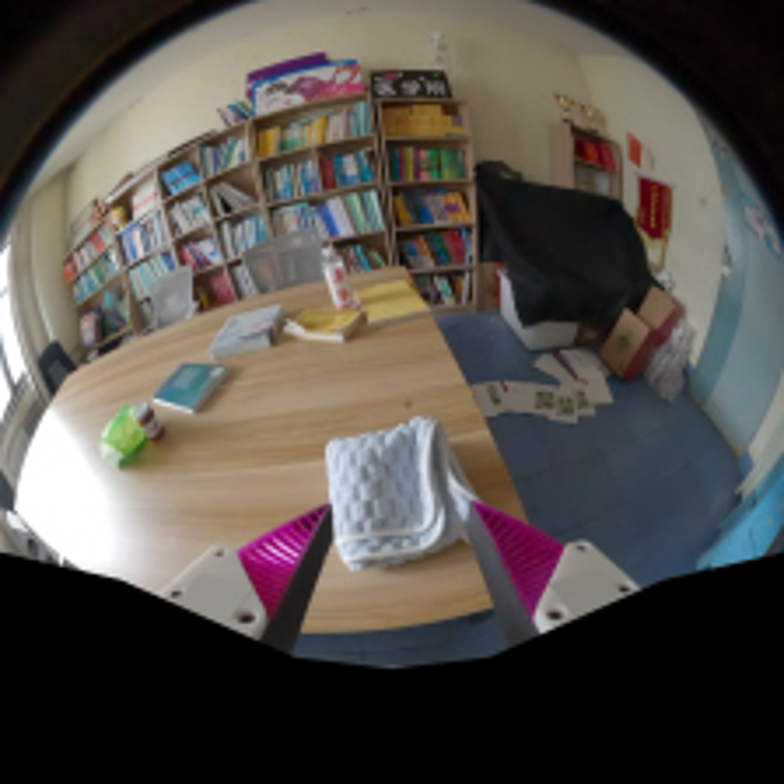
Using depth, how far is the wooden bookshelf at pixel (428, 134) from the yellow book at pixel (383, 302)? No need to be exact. 1.55m
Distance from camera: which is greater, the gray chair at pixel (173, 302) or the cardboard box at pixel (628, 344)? the gray chair
